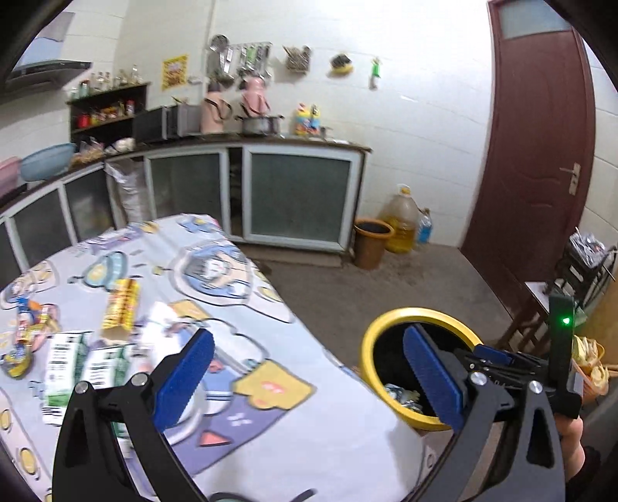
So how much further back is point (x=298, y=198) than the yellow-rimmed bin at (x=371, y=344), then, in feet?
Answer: 2.9 ft
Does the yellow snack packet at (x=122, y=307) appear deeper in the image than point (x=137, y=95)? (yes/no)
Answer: no
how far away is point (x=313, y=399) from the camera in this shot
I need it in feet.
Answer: 0.8 ft
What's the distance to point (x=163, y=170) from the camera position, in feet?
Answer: 4.0 ft
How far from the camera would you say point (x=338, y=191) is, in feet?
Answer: 4.0 ft
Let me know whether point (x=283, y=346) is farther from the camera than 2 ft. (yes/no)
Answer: no
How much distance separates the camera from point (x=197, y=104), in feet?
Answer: 4.7 ft
